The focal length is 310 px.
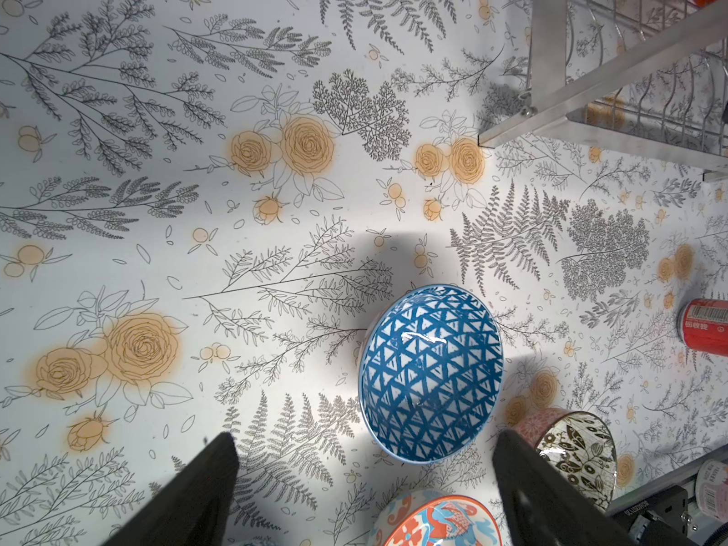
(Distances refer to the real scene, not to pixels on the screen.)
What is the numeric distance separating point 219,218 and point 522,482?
21.3 cm

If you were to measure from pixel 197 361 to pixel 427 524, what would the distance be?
0.23 metres

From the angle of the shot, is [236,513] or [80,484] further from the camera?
[236,513]

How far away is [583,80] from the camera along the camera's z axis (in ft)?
0.64

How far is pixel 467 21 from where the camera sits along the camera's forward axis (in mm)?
277

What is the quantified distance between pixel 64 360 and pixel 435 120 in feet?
1.03

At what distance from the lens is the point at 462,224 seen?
285 millimetres

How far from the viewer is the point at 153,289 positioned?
0.20 metres

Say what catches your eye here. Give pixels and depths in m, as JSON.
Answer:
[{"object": "round blue triangle-patterned bowl", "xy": [432, 373], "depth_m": 0.263}]

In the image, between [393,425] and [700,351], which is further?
[700,351]

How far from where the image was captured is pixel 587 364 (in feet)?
1.16

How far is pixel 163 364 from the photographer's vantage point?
20.4cm

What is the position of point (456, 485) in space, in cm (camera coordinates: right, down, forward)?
(8.8, 19.0, 29.5)

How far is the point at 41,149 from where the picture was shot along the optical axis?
0.583 ft

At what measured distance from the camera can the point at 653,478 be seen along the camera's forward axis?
40.8 cm

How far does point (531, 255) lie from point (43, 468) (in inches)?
16.11

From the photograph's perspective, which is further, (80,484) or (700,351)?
(700,351)

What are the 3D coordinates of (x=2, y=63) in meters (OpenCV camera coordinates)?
(-0.203, -0.110, 0.170)
